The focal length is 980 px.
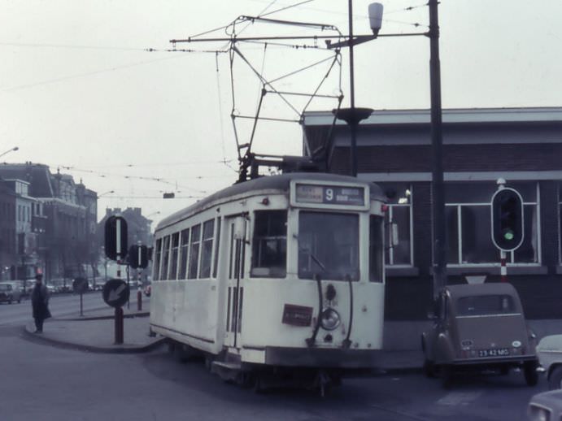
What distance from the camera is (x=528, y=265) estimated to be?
73.3ft

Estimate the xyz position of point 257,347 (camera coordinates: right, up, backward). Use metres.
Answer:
(-0.32, -1.85, -13.16)

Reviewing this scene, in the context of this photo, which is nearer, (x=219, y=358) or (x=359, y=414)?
(x=359, y=414)

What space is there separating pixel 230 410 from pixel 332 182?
3.39 meters

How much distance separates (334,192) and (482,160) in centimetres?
968

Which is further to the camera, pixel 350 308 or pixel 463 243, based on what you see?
pixel 463 243

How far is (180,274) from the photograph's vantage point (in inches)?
728

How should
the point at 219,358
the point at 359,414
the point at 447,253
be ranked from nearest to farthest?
the point at 359,414 → the point at 219,358 → the point at 447,253

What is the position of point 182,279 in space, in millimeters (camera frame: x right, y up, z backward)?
(-1822, -1287, -18076)

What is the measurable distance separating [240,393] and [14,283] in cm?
5644

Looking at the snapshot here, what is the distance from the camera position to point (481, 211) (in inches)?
892

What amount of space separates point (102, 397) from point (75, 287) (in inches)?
2574

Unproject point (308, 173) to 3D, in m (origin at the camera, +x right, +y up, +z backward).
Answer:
(0.39, 0.52, -13.63)

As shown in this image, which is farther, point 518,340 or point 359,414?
point 518,340

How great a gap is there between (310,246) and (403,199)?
30.6 ft

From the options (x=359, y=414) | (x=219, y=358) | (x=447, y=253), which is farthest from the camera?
(x=447, y=253)

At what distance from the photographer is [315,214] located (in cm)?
1341

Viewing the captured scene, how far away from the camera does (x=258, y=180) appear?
13.8 meters

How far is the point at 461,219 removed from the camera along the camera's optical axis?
22.7m

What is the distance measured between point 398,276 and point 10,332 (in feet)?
44.5

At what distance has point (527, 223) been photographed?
22.7 m

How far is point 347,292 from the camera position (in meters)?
13.3

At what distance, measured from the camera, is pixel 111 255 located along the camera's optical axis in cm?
2370
